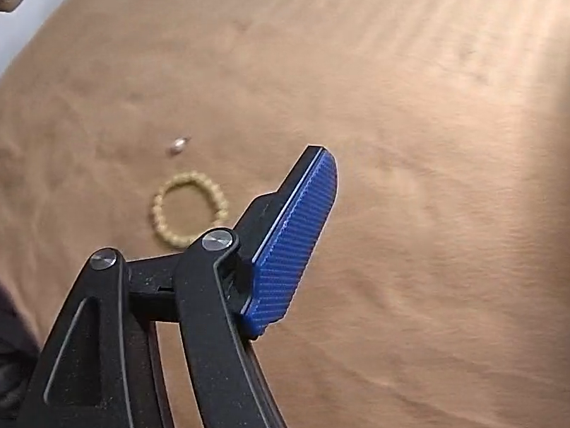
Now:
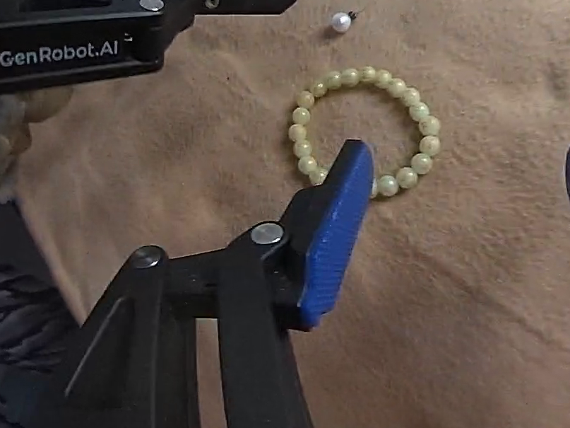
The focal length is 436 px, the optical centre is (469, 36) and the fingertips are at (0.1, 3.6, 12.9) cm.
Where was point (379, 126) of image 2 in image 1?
[198, 206]
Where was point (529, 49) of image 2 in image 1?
[280, 157]
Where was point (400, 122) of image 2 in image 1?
[208, 203]
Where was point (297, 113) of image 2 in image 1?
[156, 198]
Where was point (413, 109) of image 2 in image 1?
[215, 195]
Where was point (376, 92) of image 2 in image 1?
[198, 186]
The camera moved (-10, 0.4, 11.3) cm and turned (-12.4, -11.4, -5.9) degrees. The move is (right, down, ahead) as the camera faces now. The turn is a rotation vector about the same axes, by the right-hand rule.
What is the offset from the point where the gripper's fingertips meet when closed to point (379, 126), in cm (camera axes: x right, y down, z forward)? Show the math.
Match in image 1: (198, 206)
Lens distortion: too large to triangulate
Depth by eye ≈ 16.6 cm
Right of the camera = (x − centre x) × depth / focal length = (379 − 469) × 16.6 / 436 = -3.4 cm
Down from the camera = (y − centre y) × depth / focal length = (126 − 36) × 16.6 / 436 = 3.4 cm
From the fingertips = (right, down, depth) − fingertips = (-3.4, 3.4, 16.6) − (0.1, 3.6, 12.9) = (-3.5, -0.2, 3.7) cm
Between the fingers? no
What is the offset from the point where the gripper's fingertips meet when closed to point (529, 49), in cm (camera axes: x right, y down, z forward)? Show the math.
Match in image 1: (280, 157)
Lens distortion: too large to triangulate
Depth by eye ≈ 17.7 cm
Right of the camera = (x − centre x) × depth / focal length = (529 − 469) × 17.7 / 436 = 2.4 cm
Down from the camera = (y − centre y) × depth / focal length = (49 − 36) × 17.7 / 436 = 0.5 cm
From the fingertips = (right, down, depth) − fingertips = (2.4, 0.5, 17.7) − (0.1, 3.6, 12.9) = (2.3, -3.1, 4.8) cm
Between the fingers? no
